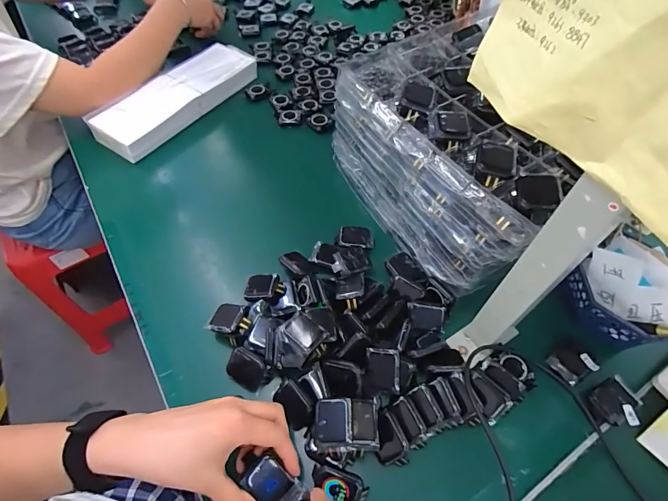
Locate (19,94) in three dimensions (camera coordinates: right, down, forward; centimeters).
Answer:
(-48.1, -23.9, 57.7)

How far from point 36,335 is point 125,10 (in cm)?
109.5

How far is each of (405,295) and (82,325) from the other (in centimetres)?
104.9

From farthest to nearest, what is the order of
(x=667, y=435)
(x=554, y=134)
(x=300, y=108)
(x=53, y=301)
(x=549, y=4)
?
(x=53, y=301) → (x=300, y=108) → (x=667, y=435) → (x=554, y=134) → (x=549, y=4)

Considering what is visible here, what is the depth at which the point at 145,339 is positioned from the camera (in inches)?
17.98

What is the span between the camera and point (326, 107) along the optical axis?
686 mm

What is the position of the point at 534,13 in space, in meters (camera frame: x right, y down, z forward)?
(0.109, -0.128, 0.204)

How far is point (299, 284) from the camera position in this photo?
0.47 meters

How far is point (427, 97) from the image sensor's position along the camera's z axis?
0.41 meters

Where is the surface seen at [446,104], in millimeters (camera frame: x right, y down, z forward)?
(123, -160, 415)

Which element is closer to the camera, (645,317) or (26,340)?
(645,317)

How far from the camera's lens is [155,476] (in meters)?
0.29

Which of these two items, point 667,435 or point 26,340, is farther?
point 26,340

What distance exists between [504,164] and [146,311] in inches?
17.74

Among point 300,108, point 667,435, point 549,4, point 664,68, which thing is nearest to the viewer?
point 664,68

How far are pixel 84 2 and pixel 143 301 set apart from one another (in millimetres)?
887

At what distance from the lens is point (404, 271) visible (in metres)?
0.48

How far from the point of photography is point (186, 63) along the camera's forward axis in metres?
0.72

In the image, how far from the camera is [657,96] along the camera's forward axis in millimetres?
175

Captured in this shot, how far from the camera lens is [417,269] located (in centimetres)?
47.8

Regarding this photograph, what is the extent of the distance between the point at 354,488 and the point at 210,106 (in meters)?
0.64

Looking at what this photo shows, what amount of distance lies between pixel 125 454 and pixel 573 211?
14.56 inches

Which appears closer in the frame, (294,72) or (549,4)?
(549,4)
